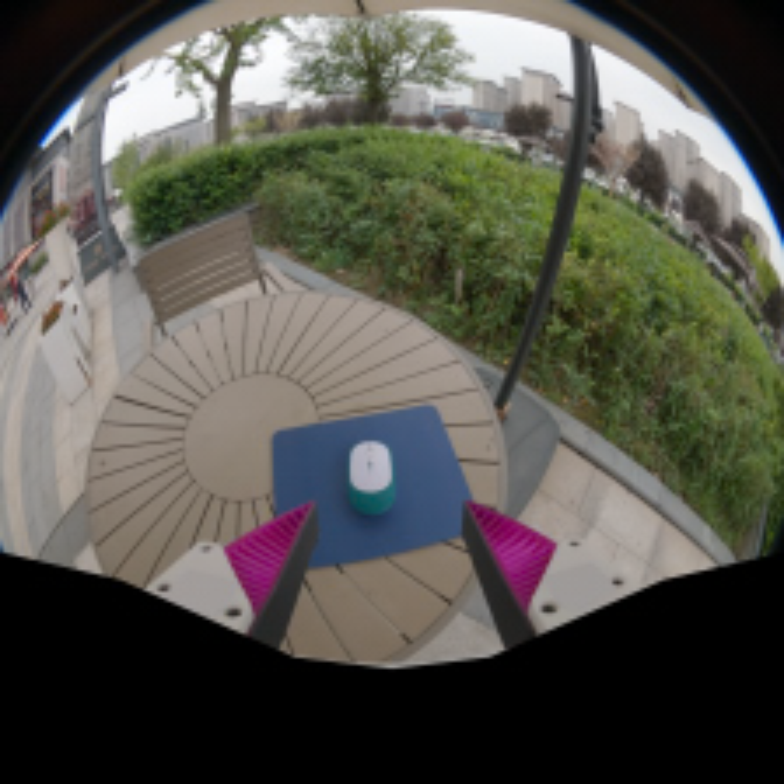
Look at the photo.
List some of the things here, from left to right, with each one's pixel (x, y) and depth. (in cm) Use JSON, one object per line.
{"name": "wooden chair", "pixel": [183, 271], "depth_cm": 86.4}
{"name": "blue mat", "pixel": [309, 460], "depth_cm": 41.2}
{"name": "teal and white mouse", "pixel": [372, 484], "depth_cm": 35.1}

